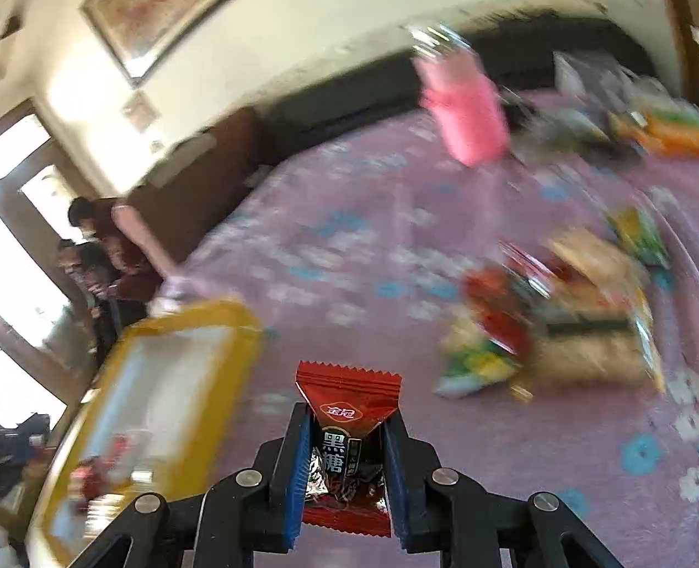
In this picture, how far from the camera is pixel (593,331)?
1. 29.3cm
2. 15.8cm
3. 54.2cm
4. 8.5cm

2

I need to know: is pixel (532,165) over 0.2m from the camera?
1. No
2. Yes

2

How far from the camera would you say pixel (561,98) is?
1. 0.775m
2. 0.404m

2

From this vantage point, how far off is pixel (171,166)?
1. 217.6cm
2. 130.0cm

2

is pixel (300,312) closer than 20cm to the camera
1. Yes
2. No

2

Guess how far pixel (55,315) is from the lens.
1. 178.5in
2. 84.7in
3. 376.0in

2

